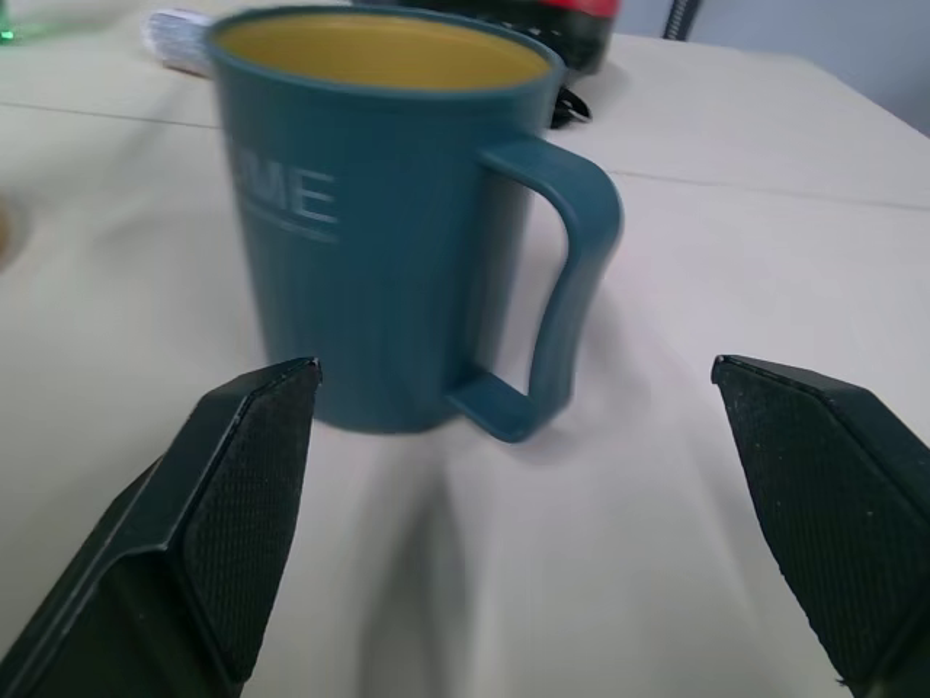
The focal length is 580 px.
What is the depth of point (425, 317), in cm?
14.1
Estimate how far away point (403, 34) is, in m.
0.167
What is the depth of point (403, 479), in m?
0.159
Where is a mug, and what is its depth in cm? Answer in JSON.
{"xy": [388, 153], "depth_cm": 11.3}
